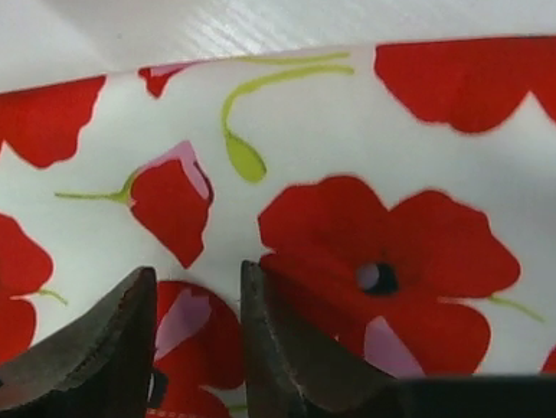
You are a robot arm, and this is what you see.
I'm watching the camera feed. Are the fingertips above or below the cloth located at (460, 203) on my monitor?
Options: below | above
below
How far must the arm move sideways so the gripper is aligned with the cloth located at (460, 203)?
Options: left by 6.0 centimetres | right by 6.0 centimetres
right by 6.0 centimetres
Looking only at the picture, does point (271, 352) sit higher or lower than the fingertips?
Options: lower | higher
lower
